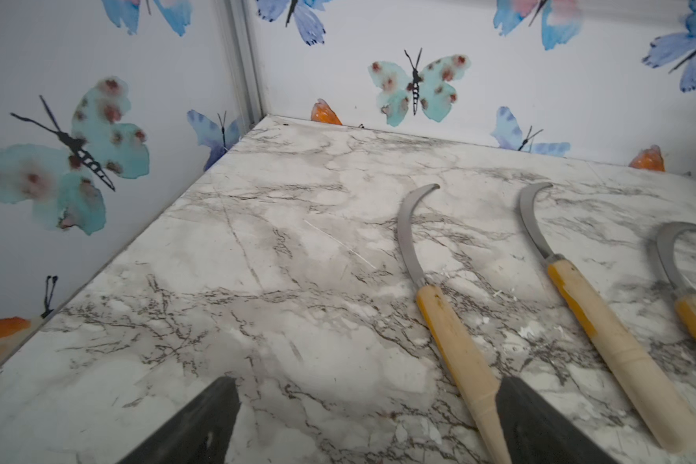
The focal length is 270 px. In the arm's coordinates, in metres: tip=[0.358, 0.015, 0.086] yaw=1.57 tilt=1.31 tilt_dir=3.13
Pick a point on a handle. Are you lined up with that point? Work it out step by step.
Handle: pixel (475, 381)
Going straight down, the gripper lands at: (353, 445)
Offset right in the picture ≈ 0.071 m
Offset up in the picture ≈ 0.026 m
Picture right, in the arm's axes = (cos(yaw), sin(yaw)) = (cos(1.57), sin(1.57)) = (0.001, 1.000)
Picture up, in the arm's axes = (-sin(yaw), cos(yaw)) = (-1.000, 0.001)
Move = offset right · picture right + offset up · picture up = 0.071 · (0.001, 1.000) + 0.026 · (-1.000, 0.001) = (-0.026, 0.071) m
New position = tip + move = (0.358, 0.015) + (-0.026, 0.071) = (0.332, 0.086) m
Distance to move = √((-0.026)² + 0.071²) = 0.076 m
Lined up (within 0.02 m)? 0.076 ≥ 0.02, so no
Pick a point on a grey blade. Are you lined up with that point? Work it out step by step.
Grey blade: pixel (415, 196)
Going straight down, the gripper lands at: (353, 445)
Offset right in the picture ≈ 0.067 m
Offset up in the picture ≈ 0.226 m
Picture right, in the arm's axes = (cos(yaw), sin(yaw)) = (cos(1.57), sin(1.57)) = (0.001, 1.000)
Picture up, in the arm's axes = (-sin(yaw), cos(yaw)) = (-1.000, 0.001)
Move = offset right · picture right + offset up · picture up = 0.067 · (0.001, 1.000) + 0.226 · (-1.000, 0.001) = (-0.226, 0.067) m
New position = tip + move = (0.358, 0.015) + (-0.226, 0.067) = (0.132, 0.082) m
Distance to move = √((-0.226)² + 0.067²) = 0.236 m
Lined up (within 0.02 m)? 0.236 ≥ 0.02, so no
